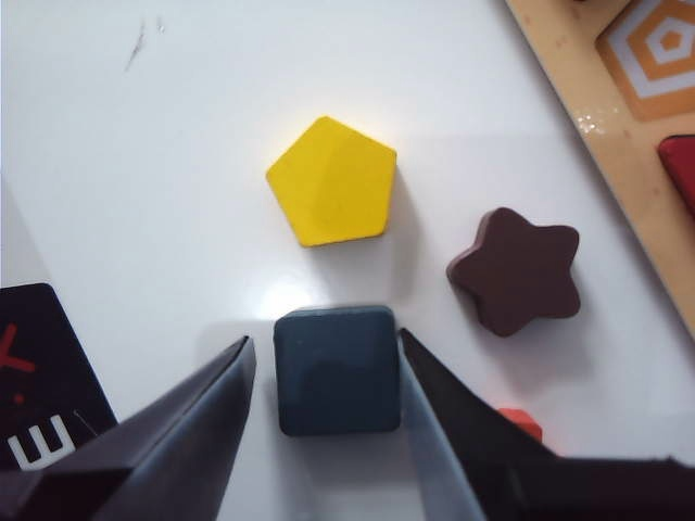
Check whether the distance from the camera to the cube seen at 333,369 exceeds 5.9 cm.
Yep

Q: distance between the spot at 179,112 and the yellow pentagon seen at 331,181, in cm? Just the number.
5.4

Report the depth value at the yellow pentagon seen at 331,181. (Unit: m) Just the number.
0.134

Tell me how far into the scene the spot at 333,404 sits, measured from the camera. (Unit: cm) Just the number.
12.8

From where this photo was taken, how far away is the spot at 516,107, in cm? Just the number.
14.0

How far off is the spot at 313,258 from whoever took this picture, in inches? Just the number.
5.8

